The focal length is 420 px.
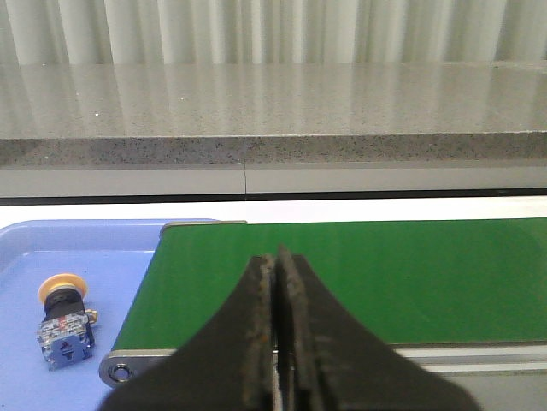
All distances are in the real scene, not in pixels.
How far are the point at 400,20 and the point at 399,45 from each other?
0.191ft

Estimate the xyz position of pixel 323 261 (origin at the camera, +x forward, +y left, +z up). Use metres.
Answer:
(0.339, -0.040, -0.061)

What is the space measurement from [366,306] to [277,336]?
0.191m

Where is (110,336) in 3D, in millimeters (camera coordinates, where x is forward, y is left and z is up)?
(359, 139, -128)

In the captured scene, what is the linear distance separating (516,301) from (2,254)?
0.478m

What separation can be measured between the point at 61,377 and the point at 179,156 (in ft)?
0.998

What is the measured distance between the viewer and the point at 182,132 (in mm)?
565

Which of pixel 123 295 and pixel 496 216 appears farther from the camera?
pixel 496 216

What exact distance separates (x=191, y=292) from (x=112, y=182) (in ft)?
1.086

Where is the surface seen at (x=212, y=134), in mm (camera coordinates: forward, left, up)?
(560, 83, 70)

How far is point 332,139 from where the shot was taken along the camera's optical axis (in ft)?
1.815

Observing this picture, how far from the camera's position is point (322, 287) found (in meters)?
0.098

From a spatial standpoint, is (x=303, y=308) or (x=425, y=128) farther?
(x=425, y=128)

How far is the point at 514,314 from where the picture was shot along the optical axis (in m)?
0.282

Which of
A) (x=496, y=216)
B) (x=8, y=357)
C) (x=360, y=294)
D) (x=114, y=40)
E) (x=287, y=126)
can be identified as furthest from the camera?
(x=114, y=40)

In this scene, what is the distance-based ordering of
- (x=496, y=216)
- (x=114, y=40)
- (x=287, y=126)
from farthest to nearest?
1. (x=114, y=40)
2. (x=287, y=126)
3. (x=496, y=216)

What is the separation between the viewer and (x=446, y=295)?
30.0 cm

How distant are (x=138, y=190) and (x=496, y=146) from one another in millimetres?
492

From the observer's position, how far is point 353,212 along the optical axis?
0.549m

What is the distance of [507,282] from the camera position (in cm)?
31.3

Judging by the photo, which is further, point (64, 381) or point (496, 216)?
point (496, 216)

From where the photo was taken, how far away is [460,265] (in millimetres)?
332

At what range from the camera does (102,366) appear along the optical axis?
0.841 ft
